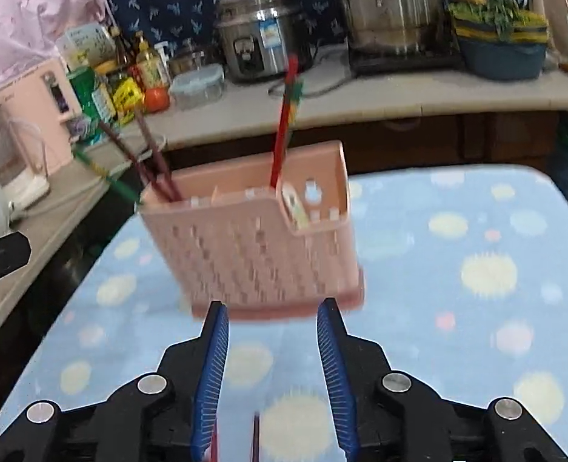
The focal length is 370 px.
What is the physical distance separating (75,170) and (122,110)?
0.382m

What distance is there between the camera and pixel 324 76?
90.6 centimetres

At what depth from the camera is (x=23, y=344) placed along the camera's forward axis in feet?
2.190

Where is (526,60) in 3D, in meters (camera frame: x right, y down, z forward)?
(0.528, -0.361, 0.627)

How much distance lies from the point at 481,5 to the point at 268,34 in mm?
541

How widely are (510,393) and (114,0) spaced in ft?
5.083

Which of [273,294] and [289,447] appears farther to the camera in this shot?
[273,294]

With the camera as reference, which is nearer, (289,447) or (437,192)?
(289,447)

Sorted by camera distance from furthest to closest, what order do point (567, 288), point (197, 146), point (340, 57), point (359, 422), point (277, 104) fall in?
point (340, 57) → point (197, 146) → point (277, 104) → point (567, 288) → point (359, 422)

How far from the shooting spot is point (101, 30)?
113.0 cm

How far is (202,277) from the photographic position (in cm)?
35.9

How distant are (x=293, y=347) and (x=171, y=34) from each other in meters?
1.274

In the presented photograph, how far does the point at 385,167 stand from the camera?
33.60 inches

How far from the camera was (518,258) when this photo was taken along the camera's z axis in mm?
349

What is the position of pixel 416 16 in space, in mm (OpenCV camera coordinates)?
(314, -497, 734)

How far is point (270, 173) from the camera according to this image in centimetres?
34.6

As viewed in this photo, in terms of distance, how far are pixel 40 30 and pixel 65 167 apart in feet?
1.824

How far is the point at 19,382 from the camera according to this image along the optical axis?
36.0 cm

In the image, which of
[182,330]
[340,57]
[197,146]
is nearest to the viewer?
[182,330]

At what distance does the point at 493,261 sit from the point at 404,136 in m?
0.506

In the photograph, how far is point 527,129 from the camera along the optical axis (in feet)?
2.414

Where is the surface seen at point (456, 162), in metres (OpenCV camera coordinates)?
(0.422, -0.164, 0.842)

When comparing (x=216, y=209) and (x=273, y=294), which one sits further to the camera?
(x=273, y=294)
